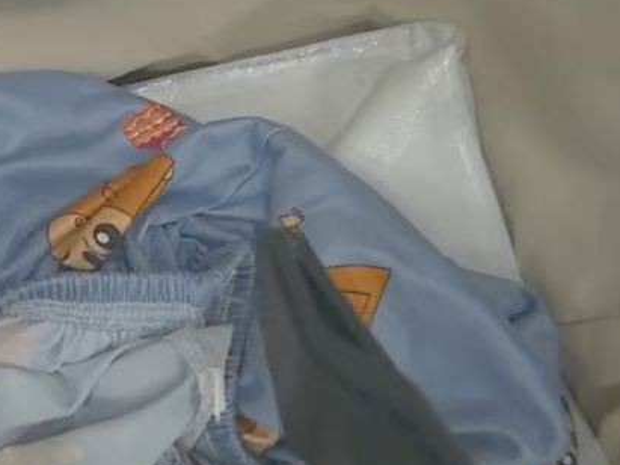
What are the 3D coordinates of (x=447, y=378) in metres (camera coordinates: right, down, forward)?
(0.032, 0.036, 0.205)

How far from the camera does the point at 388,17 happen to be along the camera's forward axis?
0.782 feet

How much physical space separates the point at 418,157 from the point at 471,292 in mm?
70

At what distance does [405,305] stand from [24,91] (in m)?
0.121

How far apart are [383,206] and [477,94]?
4.9 centimetres

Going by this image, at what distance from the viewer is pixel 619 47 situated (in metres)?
0.197

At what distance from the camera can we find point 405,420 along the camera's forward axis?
0.260 feet

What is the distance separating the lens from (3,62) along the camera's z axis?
209mm

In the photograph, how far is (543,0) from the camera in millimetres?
201

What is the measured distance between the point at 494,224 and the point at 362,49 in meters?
0.072

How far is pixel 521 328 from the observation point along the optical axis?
24.9cm

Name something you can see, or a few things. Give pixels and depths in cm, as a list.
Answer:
- clothes [17, 138]: 20.5 cm
- flat white sheet [423, 121]: 26.2 cm

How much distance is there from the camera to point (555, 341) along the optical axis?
0.818 ft

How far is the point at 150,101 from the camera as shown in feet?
0.744

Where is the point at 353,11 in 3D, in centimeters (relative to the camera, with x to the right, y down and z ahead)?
(1.3, -6.9, 23.9)
